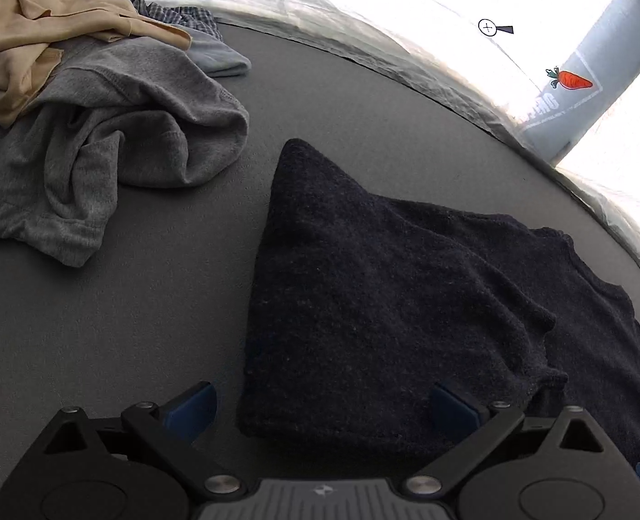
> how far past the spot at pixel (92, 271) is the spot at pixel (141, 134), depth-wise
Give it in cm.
2.8 cm
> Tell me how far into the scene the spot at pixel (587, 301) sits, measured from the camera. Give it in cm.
29.3 cm
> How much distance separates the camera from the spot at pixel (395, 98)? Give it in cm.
40.6 cm
